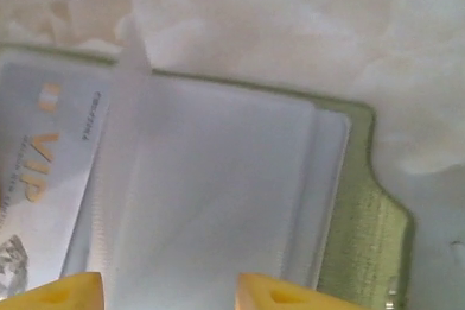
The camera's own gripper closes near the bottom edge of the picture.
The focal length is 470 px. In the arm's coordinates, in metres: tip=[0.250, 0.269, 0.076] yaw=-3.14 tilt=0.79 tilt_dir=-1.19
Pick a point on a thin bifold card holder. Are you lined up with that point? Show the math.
Thin bifold card holder: at (169, 183)
Spot straight below the gripper: (239, 277)
Error right in the picture ≈ -0.024 m
Error up in the picture ≈ 0.032 m
Picture right, in the arm's axes = (cos(yaw), sin(yaw)) = (cos(-3.14), sin(-3.14)) = (-1.000, -0.002)
Picture up, in the arm's axes = (-sin(yaw), cos(yaw)) = (0.002, -1.000)
Move = error right · picture right + error up · picture up = -0.024 · (-1.000, -0.002) + 0.032 · (0.002, -1.000) = (0.024, -0.032) m
Goal = tip + move = (0.250, 0.269) + (0.024, -0.032) = (0.274, 0.237) m
Distance to move = √(0.024² + (-0.032)²) = 0.040 m
Lined up (within 0.02 m)? 0.040 ≥ 0.02, so no
